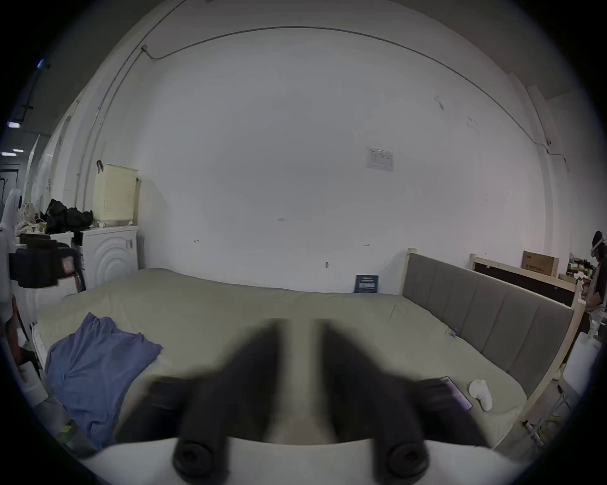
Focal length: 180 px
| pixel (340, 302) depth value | 1009 mm |
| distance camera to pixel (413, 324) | 702 mm |
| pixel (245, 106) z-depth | 1097 mm |
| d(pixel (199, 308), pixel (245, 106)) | 1436 mm |
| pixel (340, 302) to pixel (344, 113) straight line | 1344 mm |
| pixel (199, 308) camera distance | 738 mm |
